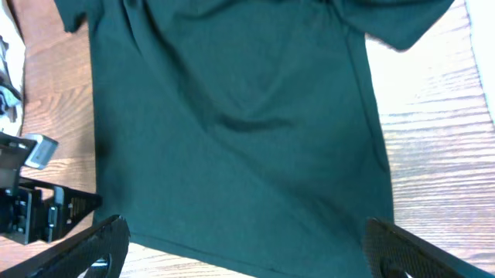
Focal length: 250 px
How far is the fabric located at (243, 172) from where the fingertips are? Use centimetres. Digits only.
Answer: 24.8
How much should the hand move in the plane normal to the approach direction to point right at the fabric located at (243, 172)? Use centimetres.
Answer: left 0.4, down 11.4
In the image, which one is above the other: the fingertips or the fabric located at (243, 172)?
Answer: the fabric located at (243, 172)
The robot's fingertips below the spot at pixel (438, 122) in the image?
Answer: yes
